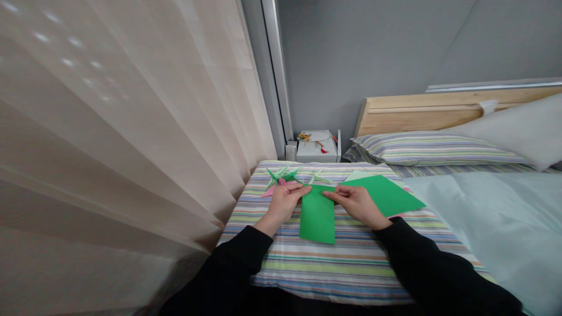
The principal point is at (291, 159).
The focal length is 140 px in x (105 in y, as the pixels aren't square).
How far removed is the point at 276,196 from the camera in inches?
12.02

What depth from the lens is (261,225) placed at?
0.879ft

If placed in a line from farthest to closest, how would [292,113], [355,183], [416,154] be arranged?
[292,113] → [416,154] → [355,183]

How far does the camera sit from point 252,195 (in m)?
0.427

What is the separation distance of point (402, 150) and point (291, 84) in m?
0.935

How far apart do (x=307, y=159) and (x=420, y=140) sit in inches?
25.17

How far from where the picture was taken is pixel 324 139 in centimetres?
102.3

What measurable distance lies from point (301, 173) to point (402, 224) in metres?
0.305

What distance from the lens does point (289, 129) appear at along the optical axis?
38.13 inches

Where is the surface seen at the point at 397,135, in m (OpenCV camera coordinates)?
(0.602, -0.184, 0.791)

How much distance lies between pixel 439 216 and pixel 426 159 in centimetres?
45.7

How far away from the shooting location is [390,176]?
17.96 inches

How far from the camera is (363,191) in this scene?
288 mm

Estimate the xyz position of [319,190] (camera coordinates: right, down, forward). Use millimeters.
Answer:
(65, 93, 320)

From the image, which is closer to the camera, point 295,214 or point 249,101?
point 295,214

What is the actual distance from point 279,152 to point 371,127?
762 mm

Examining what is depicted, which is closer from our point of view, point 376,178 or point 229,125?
point 229,125

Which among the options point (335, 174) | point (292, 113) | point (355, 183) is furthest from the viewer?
point (292, 113)

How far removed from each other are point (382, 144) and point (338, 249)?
73.2 cm

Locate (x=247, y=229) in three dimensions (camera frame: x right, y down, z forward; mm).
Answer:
(-91, 192, 286)

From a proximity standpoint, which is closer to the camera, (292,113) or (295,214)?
(295,214)

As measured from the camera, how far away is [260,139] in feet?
1.894

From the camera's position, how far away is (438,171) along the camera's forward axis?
2.510 feet
